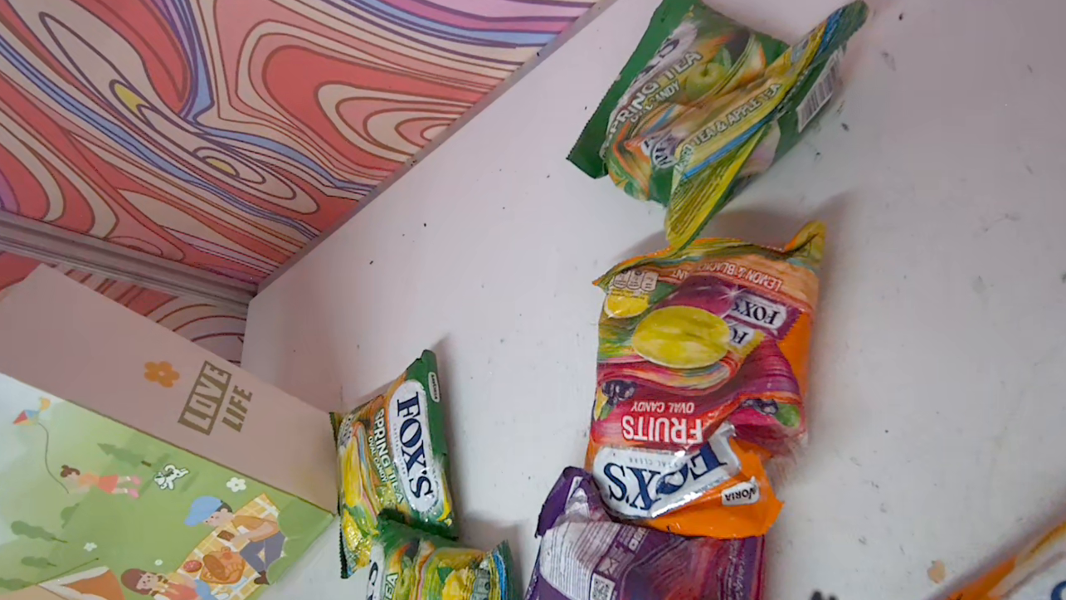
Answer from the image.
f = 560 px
How wide does the orange snack packet at x=703, y=348 measure in centimeters? Use a full sentence.
Edge to edge, the orange snack packet at x=703, y=348 spans 10.4 centimeters.
Of the two, the green packet at x=670, y=162 and the paper bag, which one is farther back? Use a full sentence.
Depth comparison of the green packet at x=670, y=162 and the paper bag: the farther is the paper bag.
depth of the orange snack packet at x=703, y=348
Answer in centimeters. Use a full sentence.
The camera sees the orange snack packet at x=703, y=348 at a depth of 27.4 centimeters.
